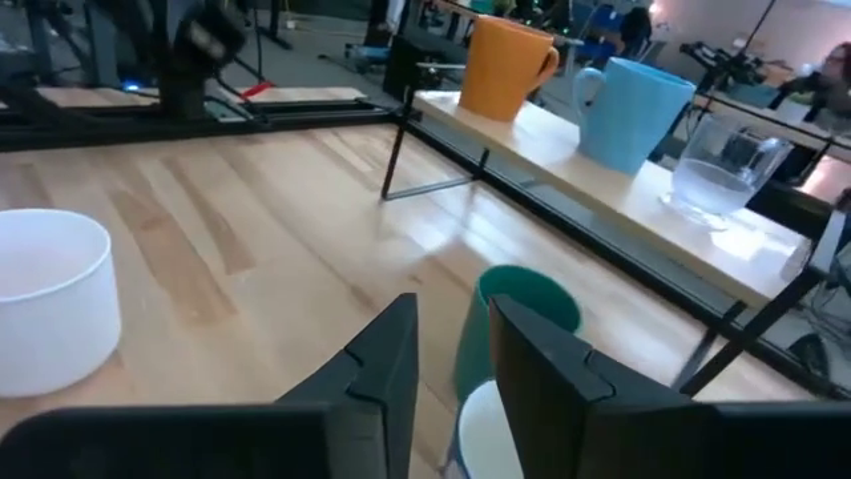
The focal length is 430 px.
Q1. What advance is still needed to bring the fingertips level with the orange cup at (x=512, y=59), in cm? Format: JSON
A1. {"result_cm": 39.7}

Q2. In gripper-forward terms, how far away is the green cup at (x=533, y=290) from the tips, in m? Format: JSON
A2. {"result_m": 0.209}

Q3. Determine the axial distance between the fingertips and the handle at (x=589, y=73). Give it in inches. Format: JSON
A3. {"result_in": 14.7}

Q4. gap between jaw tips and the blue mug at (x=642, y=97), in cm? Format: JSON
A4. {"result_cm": 39.7}

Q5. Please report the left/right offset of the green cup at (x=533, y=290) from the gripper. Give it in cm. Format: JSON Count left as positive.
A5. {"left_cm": -7.6}

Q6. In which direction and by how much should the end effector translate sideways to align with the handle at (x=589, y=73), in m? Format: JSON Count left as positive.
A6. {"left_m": -0.157}

